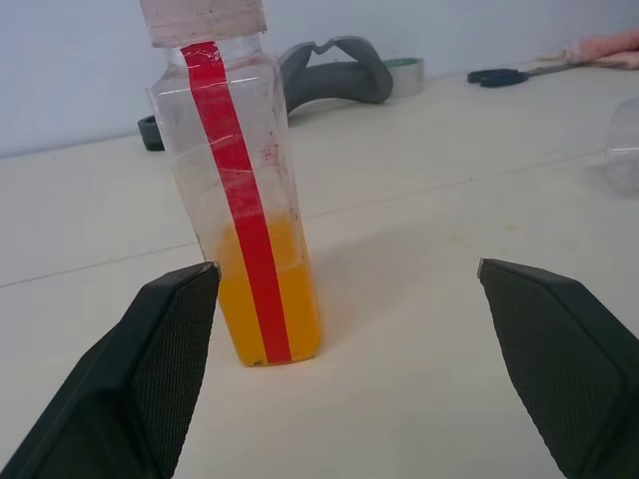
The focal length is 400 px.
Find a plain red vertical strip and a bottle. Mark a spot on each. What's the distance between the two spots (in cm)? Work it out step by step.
Plain red vertical strip: at (207, 74), depth ≈ 12.5 cm
Bottle: at (218, 95), depth ≈ 12.7 cm
Offset across the image ≈ 0.7 cm
Depth offset = 12.7 - 12.5 = 0.2 cm
Distance = √(offset across the image² + depth offset²) = √(0.7² + 0.2²) = 0.7 cm
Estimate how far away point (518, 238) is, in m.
0.260
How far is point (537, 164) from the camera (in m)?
0.350
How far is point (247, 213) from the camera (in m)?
0.149
